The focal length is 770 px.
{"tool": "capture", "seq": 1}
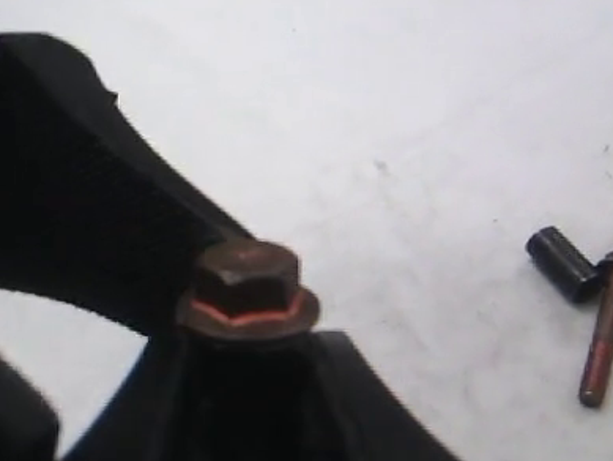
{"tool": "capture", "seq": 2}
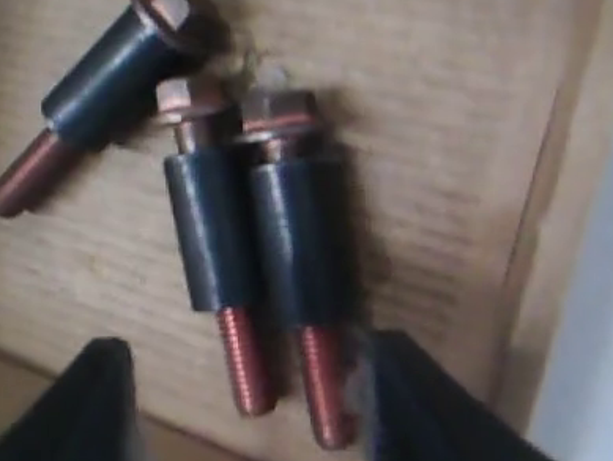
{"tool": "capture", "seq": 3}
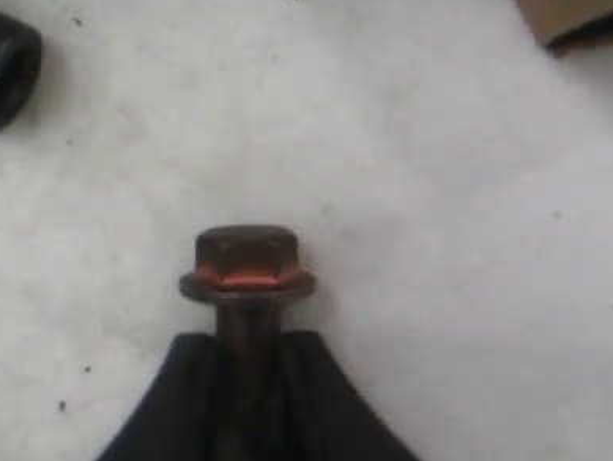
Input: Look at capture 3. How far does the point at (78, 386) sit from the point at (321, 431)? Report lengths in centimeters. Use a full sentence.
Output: The point at (321, 431) and the point at (78, 386) are 5.4 centimeters apart.
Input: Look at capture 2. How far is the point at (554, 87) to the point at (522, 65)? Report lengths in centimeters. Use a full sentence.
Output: The real-world distance between the point at (554, 87) and the point at (522, 65) is approximately 0.7 centimeters.
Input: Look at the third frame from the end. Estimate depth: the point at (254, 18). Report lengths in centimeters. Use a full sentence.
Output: The image puts the point at (254, 18) at a depth of 55.9 centimeters.
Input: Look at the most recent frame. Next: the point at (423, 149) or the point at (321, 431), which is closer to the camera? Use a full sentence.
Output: Looking at the point at (423, 149) and the point at (321, 431), what sits nearer the lens is the point at (321, 431).
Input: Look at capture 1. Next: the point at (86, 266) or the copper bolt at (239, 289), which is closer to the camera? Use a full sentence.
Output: Between the point at (86, 266) and the copper bolt at (239, 289), the one that comes first in depth is the copper bolt at (239, 289).
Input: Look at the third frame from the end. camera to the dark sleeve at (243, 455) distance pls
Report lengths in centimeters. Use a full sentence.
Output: In camera coordinates, the dark sleeve at (243, 455) has a depth of 10.9 centimeters.
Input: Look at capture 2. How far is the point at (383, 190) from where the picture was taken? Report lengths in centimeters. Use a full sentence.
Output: The z-distance from the camera to the point at (383, 190) is 16.5 centimeters.
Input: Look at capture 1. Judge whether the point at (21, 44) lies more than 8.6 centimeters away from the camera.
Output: Yes
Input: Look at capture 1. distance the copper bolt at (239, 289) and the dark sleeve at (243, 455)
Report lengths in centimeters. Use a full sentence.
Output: The straight-line distance between the copper bolt at (239, 289) and the dark sleeve at (243, 455) is 2.3 centimeters.
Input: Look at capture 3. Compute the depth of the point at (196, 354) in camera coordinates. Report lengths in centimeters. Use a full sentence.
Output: In camera coordinates, the point at (196, 354) has a depth of 10.7 centimeters.
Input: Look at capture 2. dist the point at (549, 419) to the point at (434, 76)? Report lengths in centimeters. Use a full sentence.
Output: The real-world distance between the point at (549, 419) and the point at (434, 76) is approximately 7.2 centimeters.
